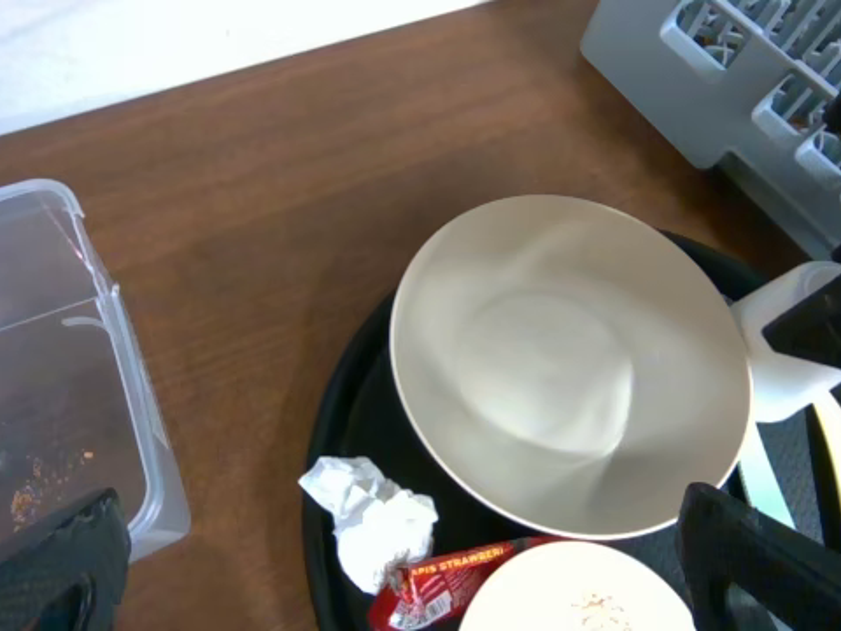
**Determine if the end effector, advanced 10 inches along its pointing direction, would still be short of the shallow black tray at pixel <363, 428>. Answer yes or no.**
No.

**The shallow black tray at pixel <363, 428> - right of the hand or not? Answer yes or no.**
No.

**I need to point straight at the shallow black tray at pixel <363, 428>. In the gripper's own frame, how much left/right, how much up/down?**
Left: 1.0 inches, then down: 5.2 inches.

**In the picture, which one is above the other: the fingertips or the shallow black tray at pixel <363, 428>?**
The shallow black tray at pixel <363, 428>.

